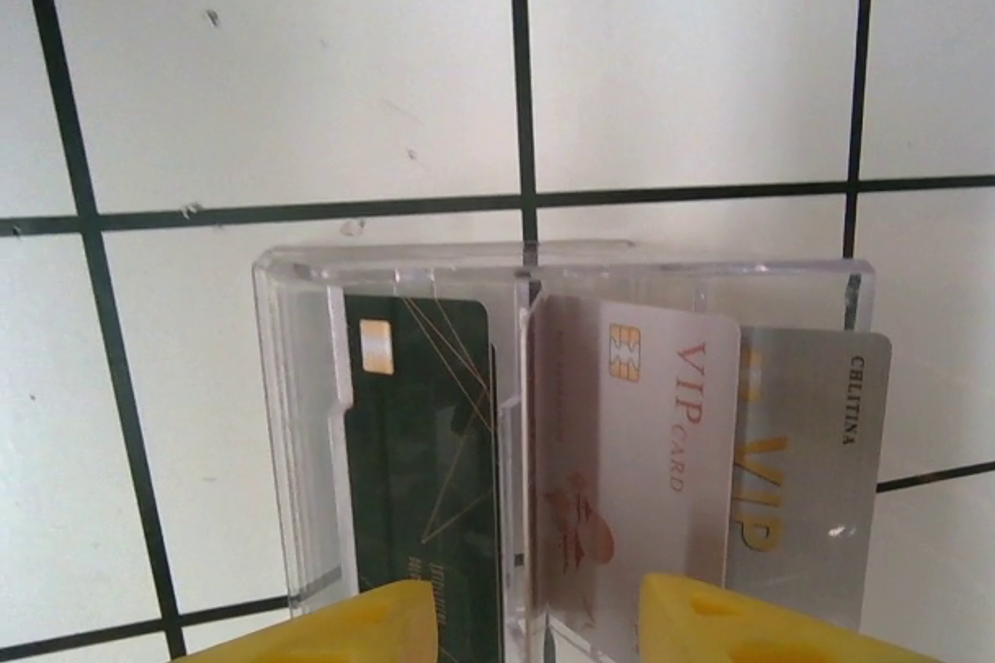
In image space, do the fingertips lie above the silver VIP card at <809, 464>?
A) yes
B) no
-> B
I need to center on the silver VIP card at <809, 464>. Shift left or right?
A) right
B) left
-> A
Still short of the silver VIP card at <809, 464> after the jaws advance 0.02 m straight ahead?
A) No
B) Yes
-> B
